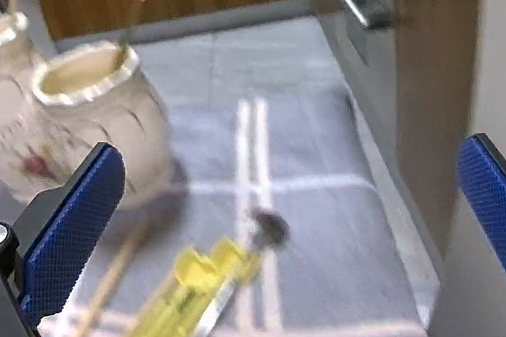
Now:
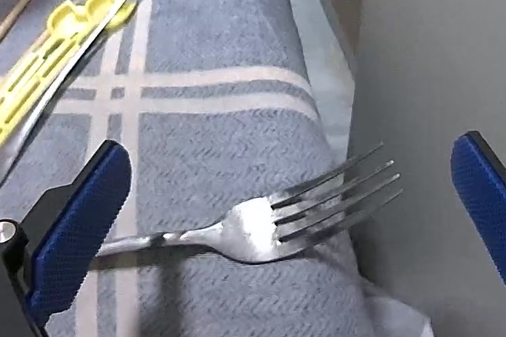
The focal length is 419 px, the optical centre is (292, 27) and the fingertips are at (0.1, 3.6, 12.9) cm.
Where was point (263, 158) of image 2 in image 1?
out of view
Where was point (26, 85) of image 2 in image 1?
[167, 335]
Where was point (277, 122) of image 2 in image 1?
out of view
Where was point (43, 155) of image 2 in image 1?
out of view
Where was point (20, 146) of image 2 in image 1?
out of view
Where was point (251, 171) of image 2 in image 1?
out of view
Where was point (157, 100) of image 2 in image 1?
out of view
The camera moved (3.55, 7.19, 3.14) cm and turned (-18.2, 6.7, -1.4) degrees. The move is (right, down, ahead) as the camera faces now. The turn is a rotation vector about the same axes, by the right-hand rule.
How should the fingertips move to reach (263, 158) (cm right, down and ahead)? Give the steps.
Same point in image 1: out of view, so can't triangulate
Depth by eye ≈ 14.7 cm
Right of the camera ≈ -1.1 cm
Down from the camera ≈ 4.8 cm
From the fingertips = (right, down, depth) - fingertips = (-1.1, 4.8, 14.7) - (0.1, 3.6, 12.9) = (-1.2, 1.2, 1.8) cm
Between the fingers? maybe
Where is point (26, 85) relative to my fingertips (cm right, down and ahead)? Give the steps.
Same point in image 1: (167, 335)
Lens distortion: too large to triangulate
Depth by eye ≈ 16.5 cm
Right of the camera ≈ -12.4 cm
Down from the camera ≈ 2.7 cm
From the fingertips = (right, down, depth) - fingertips = (-12.4, 2.7, 16.5) - (0.1, 3.6, 12.9) = (-12.5, -0.9, 3.6) cm
Between the fingers? no
